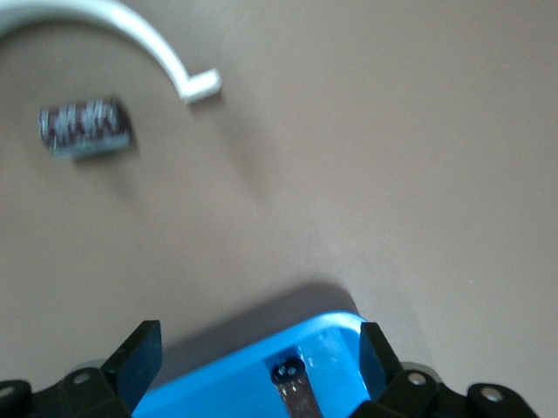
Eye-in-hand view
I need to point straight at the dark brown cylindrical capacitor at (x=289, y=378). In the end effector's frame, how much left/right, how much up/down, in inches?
0.7in to the right, then 3.0in down.
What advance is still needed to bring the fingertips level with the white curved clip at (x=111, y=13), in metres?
0.048m.
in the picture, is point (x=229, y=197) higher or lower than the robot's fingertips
Higher.
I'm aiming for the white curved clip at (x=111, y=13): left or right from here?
Left.
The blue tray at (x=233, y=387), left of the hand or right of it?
Left.
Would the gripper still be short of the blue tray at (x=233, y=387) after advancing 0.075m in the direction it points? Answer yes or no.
Yes.
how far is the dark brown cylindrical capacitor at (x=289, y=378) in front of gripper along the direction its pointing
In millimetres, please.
94mm.
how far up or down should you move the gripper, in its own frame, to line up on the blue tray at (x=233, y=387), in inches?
3.8in down.
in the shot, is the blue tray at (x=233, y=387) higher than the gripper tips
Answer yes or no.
No.
